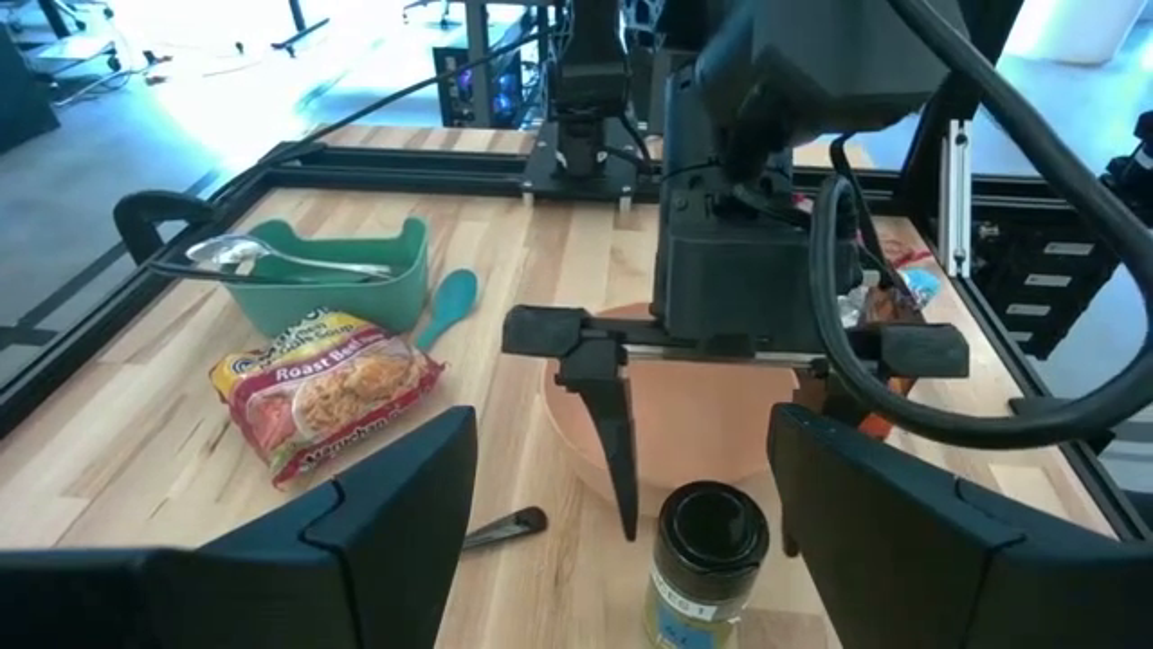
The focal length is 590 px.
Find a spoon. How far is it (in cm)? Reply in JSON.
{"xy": [454, 298], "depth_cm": 50.7}
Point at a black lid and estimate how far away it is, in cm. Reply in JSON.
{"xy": [710, 525], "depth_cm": 23.5}
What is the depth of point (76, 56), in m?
3.67
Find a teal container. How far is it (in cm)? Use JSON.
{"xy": [382, 300], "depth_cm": 45.0}
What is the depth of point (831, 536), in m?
0.09
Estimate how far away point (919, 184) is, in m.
0.60
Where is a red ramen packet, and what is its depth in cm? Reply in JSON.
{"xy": [314, 390], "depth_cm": 36.9}
